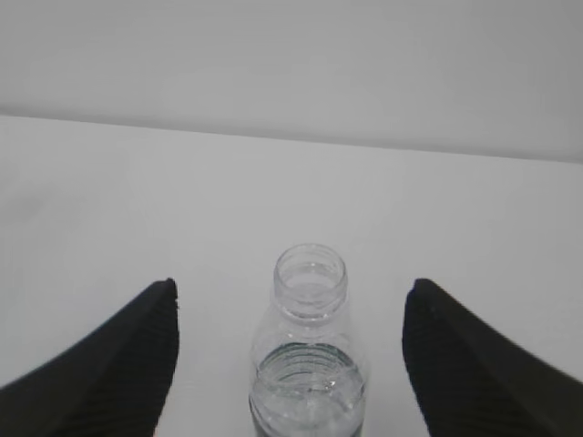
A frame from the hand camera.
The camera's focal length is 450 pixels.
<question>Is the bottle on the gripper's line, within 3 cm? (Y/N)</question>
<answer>N</answer>
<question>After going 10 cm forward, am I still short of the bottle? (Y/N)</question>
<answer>N</answer>
